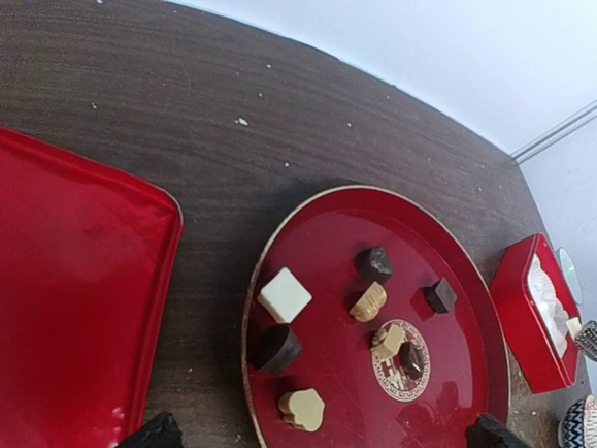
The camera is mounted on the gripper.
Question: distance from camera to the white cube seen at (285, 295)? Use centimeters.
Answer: 22 centimeters

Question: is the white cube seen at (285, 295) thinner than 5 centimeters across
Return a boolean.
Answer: true

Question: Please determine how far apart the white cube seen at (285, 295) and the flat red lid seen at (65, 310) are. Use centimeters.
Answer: 13 centimeters

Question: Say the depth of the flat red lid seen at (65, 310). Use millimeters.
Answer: 152 millimeters

